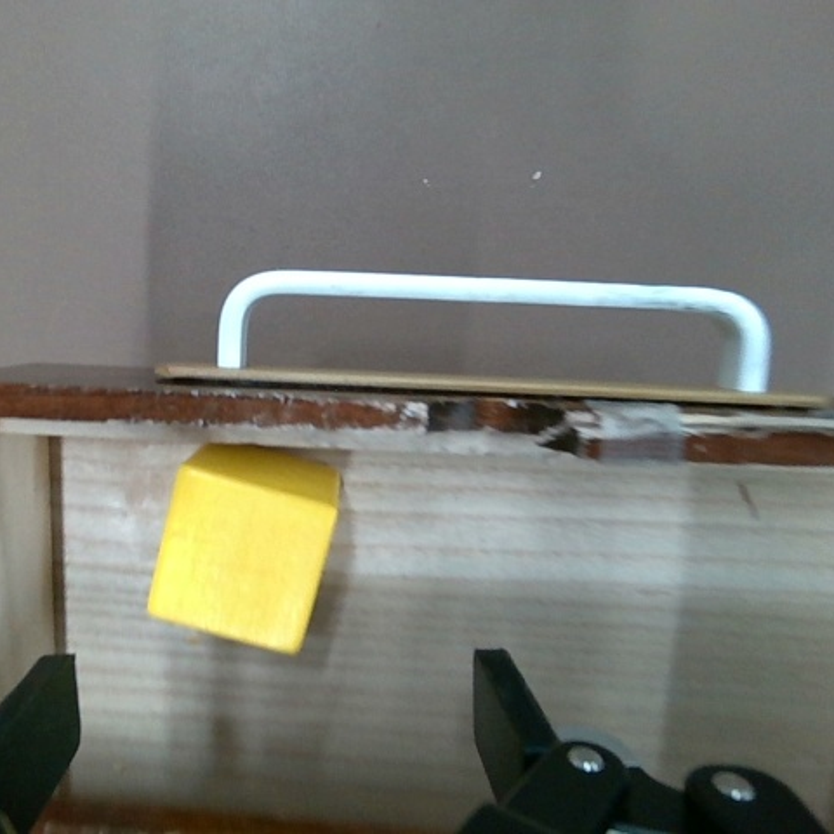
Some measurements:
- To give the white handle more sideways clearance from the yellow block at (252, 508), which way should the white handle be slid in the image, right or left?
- right
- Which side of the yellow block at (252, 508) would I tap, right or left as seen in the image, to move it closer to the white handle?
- left
